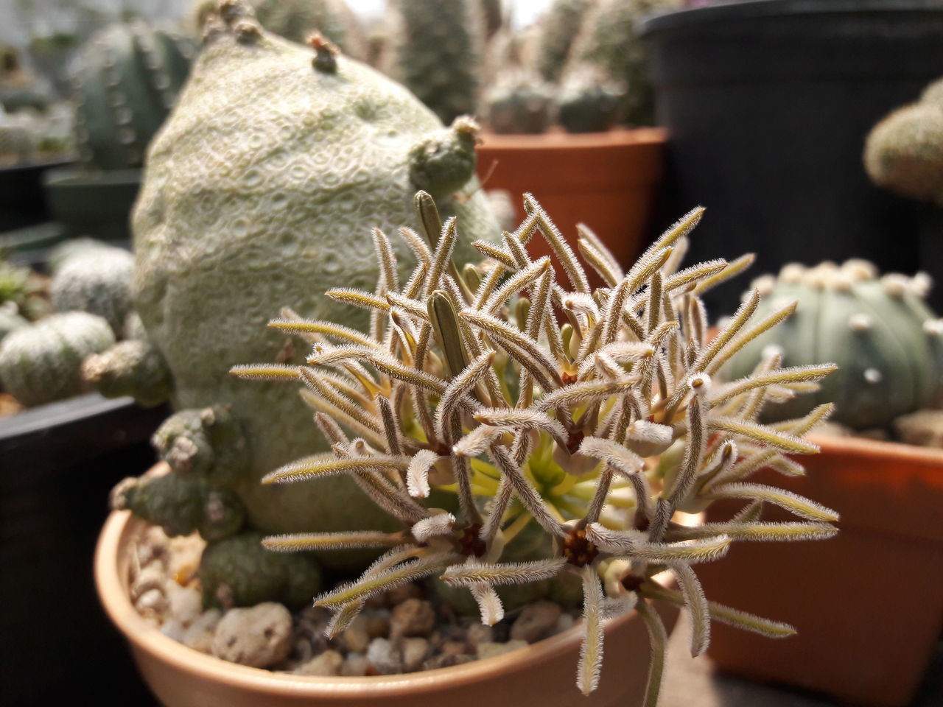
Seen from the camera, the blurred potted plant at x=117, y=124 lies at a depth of 0.763m.
